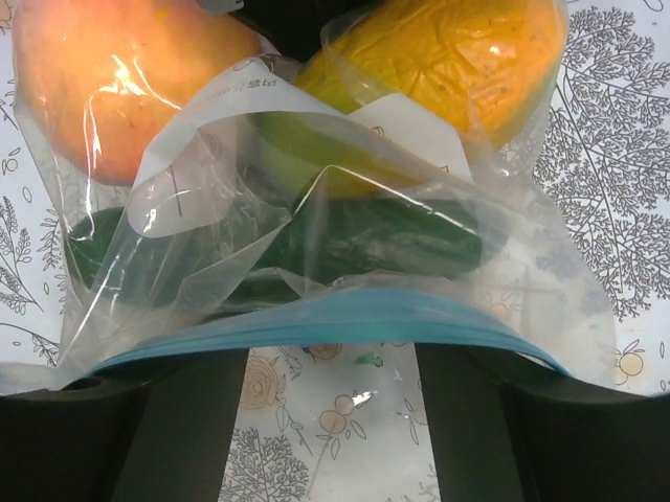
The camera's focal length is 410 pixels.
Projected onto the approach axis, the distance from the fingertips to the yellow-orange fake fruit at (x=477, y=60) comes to 4.8 cm.
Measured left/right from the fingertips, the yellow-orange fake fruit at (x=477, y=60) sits 4.6 cm to the right.
